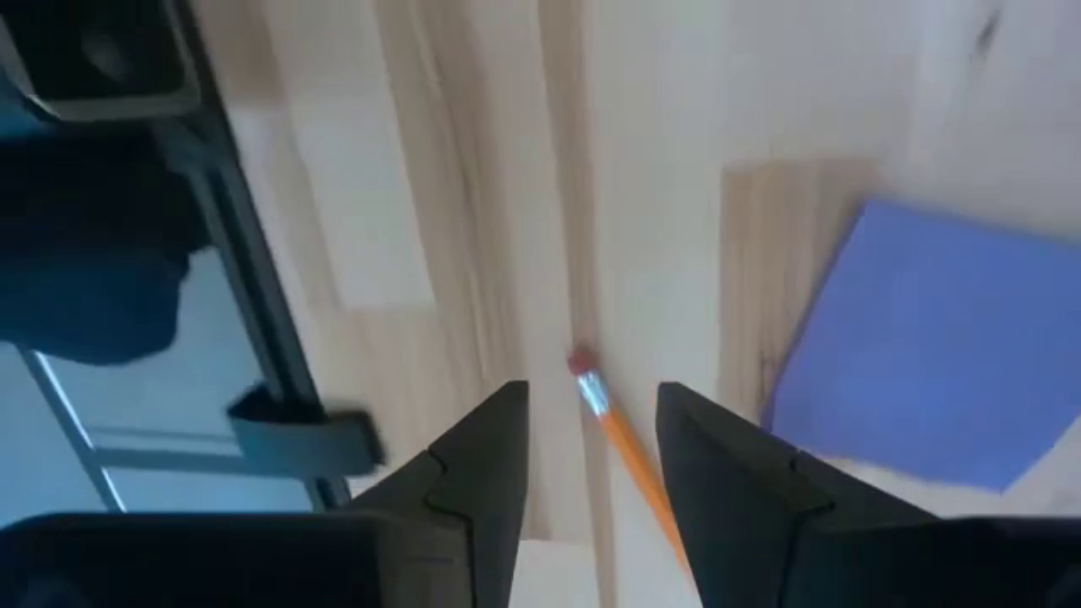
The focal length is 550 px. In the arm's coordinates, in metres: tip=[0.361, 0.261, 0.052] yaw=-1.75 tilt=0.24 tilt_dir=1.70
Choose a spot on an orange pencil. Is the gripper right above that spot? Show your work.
Orange pencil: at (580, 362)
Where the gripper would land: (625, 287)
Error right in the picture ~ -0.013 m
Error up in the picture ~ -0.026 m
Picture right, in the arm's axes = (cos(yaw), sin(yaw)) = (cos(-1.75), sin(-1.75)) = (-0.178, -0.984)
Picture up, in the arm's axes = (-sin(yaw), cos(yaw)) = (0.984, -0.178)
Move = error right * picture right + error up * picture up = -0.013 * (-0.178, -0.984) + (-0.026) * (0.984, -0.178) = (-0.023, 0.017) m
New position = tip + move = (0.361, 0.261) + (-0.023, 0.017) = (0.338, 0.278) m
Distance to move = sqrt((-0.023)**2 + 0.017**2) = 0.029 m
Lined up (within 0.02 m)? 0.029 >= 0.02, so no
